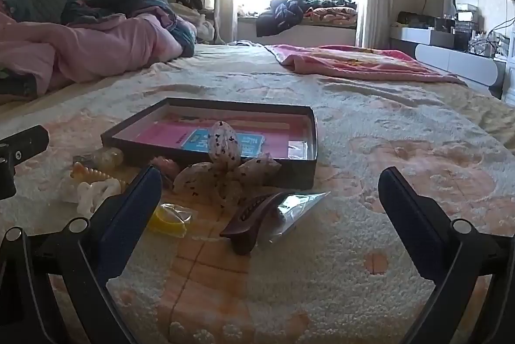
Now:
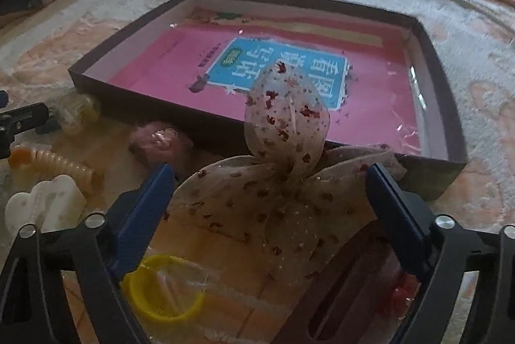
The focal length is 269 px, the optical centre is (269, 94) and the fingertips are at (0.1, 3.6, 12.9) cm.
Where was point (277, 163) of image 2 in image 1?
[221, 162]
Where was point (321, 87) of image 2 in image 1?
[247, 149]
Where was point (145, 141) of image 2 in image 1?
[159, 162]
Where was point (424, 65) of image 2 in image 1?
[311, 132]
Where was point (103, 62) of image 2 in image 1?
[121, 134]
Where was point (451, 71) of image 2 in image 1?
[336, 135]
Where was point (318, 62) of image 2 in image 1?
[246, 138]
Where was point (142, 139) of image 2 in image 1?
[157, 161]
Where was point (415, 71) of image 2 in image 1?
[307, 139]
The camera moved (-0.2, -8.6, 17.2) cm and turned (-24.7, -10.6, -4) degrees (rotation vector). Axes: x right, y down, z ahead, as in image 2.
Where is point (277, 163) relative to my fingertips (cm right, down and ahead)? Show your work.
In image 1: (221, 162)
Lens distortion: small
Without the rotation = (221, 162) rotated by (24.7, 10.6, 4) degrees = (272, 42)
Shift in y = 42 - 163 = -121 px
Pixels from centre = 42 - 94 = -52 px
Depth = (focal length * move down - pixels from centre * move ahead) / shift = (269 * (-8.6) - (-52) * 17.2) / (-121) = (-2313.4 - (-894.4)) / (-121) = -1419 / (-121) = 11.7 cm
Right of the camera = (x - centre x) * depth / focal length = (277 - 269) * 11.7 / 269 = 0.3 cm
Down from the camera = (y - centre y) * depth / focal length = (163 - 94) * 11.7 / 269 = 3.0 cm
Offset = (right, down, depth) - fingertips = (0.3, 3.0, 11.7) - (0.1, 3.6, 12.9) = (0.2, -0.6, -1.2) cm
Would the fingertips close on that exact spot? yes
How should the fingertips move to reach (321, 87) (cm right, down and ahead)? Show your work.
In image 1: (247, 149)
Lens distortion: small
Without the rotation = (247, 149) rotated by (24.7, 10.6, 4) degrees = (298, 31)
Shift in y = 31 - 87 = -56 px
Pixels from centre = 31 - 94 = -63 px
Depth = (focal length * move down - pixels from centre * move ahead) / shift = (269 * (-8.6) - (-63) * 17.2) / (-56) = (-2313.4 - (-1083.6)) / (-56) = -1229.8 / (-56) = 22.0 cm
Right of the camera = (x - centre x) * depth / focal length = (321 - 269) * 22.0 / 269 = 4.3 cm
Down from the camera = (y - centre y) * depth / focal length = (87 - 94) * 22.0 / 269 = -0.6 cm
Offset = (right, down, depth) - fingertips = (4.3, -0.6, 22.0) - (0.1, 3.6, 12.9) = (4.2, -4.2, 9.1) cm
Would the fingertips close on that exact spot? no
